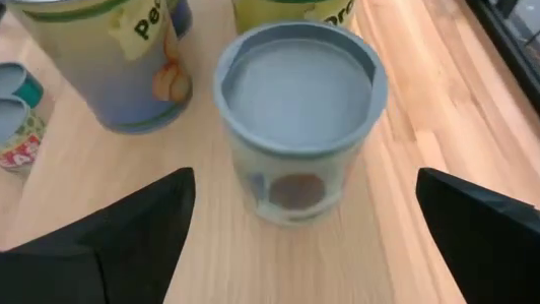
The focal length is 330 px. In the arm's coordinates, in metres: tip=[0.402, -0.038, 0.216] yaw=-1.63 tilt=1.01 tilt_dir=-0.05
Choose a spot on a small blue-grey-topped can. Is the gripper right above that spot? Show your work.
Small blue-grey-topped can: pixel (5, 79)
Where the gripper would land: (302, 247)
Offset right in the image ≈ -0.343 m
Offset up in the image ≈ 0.229 m
Image right, in the arm's axes = (cos(yaw), sin(yaw)) = (cos(-1.63), sin(-1.63)) = (-0.059, -0.998)
Image up, in the arm's axes = (-sin(yaw), cos(yaw)) = (0.998, -0.059)
Move = offset right × image right + offset up × image up = -0.343 × (-0.059, -0.998) + 0.229 × (0.998, -0.059) = (0.249, 0.329) m
Goal = tip + move = (0.402, -0.038) + (0.249, 0.329) = (0.651, 0.291) m
Length of the move = √(0.249² + 0.329²) = 0.413 m
Lined up (within 0.02 m)? 0.413 ≥ 0.02, so no
